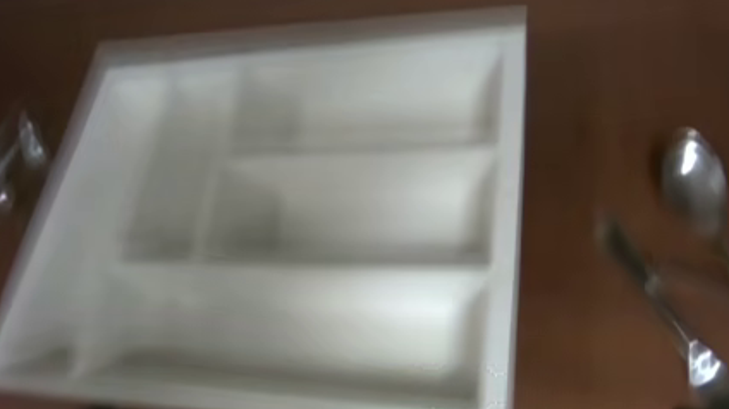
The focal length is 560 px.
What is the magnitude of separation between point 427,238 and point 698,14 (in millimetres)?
309

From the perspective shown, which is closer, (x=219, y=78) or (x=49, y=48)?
(x=219, y=78)

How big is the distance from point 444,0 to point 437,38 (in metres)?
0.105

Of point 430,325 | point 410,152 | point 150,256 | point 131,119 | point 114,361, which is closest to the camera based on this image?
point 430,325

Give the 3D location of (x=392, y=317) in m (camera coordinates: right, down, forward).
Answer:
(0.023, 0.089, 0.438)

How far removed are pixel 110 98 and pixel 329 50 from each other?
9.69 inches

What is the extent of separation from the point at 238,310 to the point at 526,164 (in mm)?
276

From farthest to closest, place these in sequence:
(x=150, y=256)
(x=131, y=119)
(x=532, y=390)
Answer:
(x=131, y=119) > (x=150, y=256) > (x=532, y=390)

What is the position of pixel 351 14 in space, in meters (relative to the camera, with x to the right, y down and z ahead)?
(-0.013, -0.203, 0.606)

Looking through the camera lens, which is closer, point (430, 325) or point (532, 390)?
point (532, 390)

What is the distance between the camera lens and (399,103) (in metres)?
0.533

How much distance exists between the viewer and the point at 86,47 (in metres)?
0.729

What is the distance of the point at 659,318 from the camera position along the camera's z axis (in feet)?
1.235

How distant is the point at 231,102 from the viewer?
53.2cm

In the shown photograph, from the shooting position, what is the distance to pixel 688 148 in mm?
404

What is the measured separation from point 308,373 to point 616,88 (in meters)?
0.350

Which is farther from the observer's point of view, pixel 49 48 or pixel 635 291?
pixel 49 48

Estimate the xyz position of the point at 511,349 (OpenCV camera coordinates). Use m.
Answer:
(0.094, 0.093, 0.349)

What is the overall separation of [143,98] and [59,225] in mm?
161

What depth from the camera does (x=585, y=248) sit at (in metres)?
0.415

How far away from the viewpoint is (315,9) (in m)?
0.626

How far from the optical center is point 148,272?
0.482m

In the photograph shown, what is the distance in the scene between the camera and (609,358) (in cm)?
37.5
